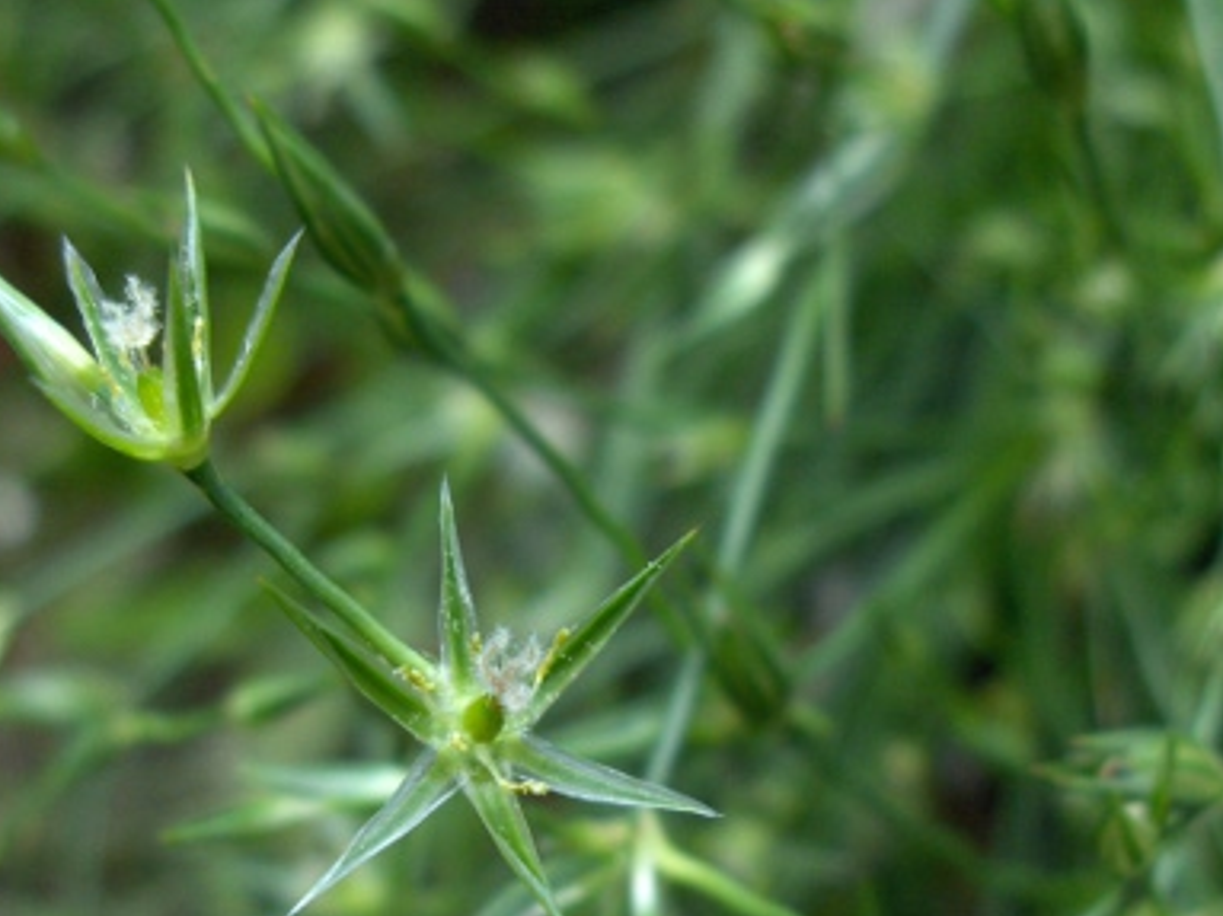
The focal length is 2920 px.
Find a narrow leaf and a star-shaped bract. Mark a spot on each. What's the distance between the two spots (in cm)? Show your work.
Narrow leaf: at (592, 780), depth ≈ 6.9 cm
Star-shaped bract: at (486, 722), depth ≈ 6.9 cm
Difference in the image plane ≈ 0.3 cm
Depth difference = 6.9 - 6.9 = 0.0 cm
Distance = sqrt(difference in the image plane^2 + depth difference^2) = sqrt(0.3^2 + 0.0^2) = 0.3 cm
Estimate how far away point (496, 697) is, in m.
0.069
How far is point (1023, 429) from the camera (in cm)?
10.7
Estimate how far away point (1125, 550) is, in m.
0.105
